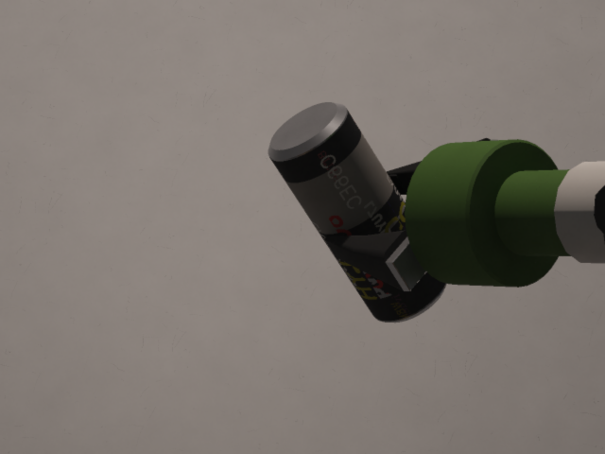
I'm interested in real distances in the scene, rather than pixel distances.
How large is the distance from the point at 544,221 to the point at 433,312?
3.995 feet

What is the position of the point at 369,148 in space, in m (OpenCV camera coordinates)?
(0.039, -0.045, 1.000)

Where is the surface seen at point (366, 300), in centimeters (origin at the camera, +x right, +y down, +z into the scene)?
(3.8, 4.4, 103.4)

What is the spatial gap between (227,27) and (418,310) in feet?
4.315

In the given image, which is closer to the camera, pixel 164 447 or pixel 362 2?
pixel 164 447

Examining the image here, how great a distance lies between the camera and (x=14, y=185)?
2.163 meters

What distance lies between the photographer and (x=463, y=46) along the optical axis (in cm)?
228.6

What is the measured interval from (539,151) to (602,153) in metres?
1.305

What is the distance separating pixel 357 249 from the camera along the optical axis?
96.6cm

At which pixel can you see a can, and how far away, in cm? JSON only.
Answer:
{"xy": [348, 198], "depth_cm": 99.0}

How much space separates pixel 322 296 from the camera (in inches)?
82.60

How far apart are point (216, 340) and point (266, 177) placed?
9.33 inches

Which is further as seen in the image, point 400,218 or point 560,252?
point 400,218

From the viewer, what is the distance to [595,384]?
6.727 feet

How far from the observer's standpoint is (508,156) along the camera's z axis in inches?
36.06

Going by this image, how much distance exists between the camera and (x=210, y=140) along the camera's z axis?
86.75 inches

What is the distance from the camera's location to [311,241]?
213.5 centimetres

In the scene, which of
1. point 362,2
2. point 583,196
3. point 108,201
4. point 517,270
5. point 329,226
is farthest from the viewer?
point 362,2
